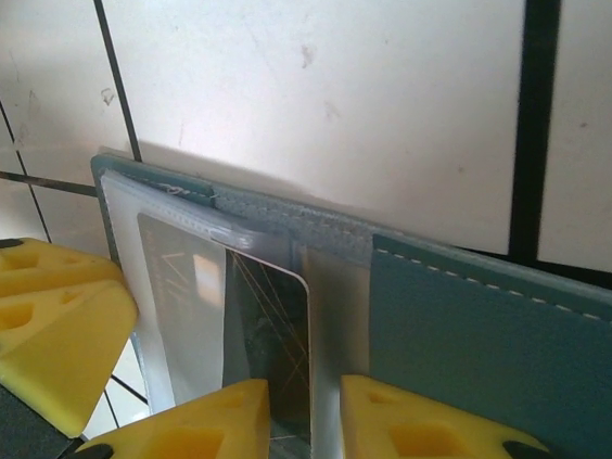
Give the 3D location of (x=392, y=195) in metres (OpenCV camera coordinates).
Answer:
(0.014, -0.006, 0.072)

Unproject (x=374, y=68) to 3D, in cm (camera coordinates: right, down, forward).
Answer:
(1.0, -2.4, 6.6)

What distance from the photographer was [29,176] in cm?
18.3

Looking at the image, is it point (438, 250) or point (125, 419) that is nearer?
point (438, 250)

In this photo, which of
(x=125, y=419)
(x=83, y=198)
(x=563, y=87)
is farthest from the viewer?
(x=125, y=419)

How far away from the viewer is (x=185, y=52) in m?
0.09

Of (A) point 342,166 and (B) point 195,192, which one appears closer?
(A) point 342,166

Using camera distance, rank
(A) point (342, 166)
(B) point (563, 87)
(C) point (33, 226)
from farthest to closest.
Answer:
(C) point (33, 226) → (A) point (342, 166) → (B) point (563, 87)

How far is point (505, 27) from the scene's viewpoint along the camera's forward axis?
0.05 meters

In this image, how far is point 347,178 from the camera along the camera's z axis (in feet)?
0.25

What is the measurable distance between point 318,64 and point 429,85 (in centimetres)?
2.0

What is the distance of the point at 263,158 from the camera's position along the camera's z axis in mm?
88

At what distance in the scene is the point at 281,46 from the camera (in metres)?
0.08

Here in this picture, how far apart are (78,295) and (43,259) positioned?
0.078ft

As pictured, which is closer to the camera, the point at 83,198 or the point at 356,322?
the point at 356,322

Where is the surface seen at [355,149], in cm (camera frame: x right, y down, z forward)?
(0.8, -1.4, 7.3)

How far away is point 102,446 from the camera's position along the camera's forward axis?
62 mm

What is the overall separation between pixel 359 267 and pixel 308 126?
27 mm

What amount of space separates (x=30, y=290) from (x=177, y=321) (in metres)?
0.04

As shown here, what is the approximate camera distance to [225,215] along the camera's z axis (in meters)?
0.10

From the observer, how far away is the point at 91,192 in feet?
0.48

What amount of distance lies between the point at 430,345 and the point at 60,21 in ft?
0.43
